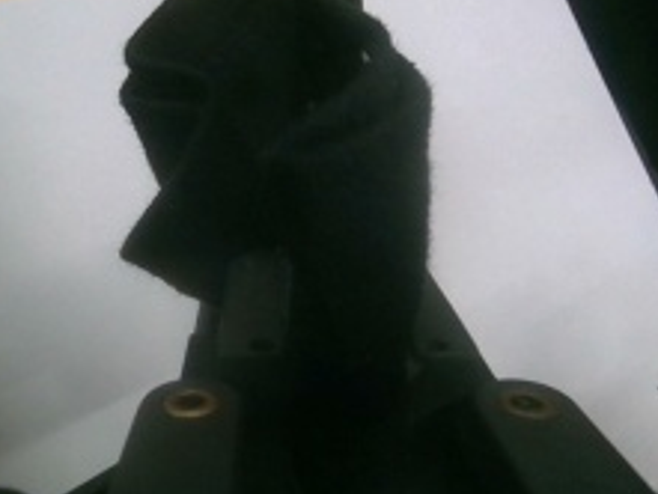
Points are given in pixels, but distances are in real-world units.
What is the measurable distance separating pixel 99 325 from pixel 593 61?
48.2 cm

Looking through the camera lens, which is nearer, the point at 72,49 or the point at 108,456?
the point at 108,456

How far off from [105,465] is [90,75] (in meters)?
0.227

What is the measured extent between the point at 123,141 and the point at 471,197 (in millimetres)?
252

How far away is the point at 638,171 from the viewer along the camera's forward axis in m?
0.571

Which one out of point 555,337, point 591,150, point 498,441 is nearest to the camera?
point 498,441

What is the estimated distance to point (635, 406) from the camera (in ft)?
1.677

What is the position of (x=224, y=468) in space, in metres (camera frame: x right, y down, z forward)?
(-0.010, 0.021, 0.060)

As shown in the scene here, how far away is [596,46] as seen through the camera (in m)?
0.609

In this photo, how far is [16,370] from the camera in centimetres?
32.4

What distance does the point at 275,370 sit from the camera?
0.081 meters

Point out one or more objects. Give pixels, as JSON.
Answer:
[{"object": "cloth", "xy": [299, 159]}]

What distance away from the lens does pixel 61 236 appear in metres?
0.350

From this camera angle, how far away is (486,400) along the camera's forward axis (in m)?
0.074

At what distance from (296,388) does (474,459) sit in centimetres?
2.3

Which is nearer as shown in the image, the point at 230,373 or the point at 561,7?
the point at 230,373

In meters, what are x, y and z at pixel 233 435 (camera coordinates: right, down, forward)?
(-0.010, 0.020, 0.066)

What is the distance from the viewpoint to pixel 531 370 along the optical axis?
47.5 cm
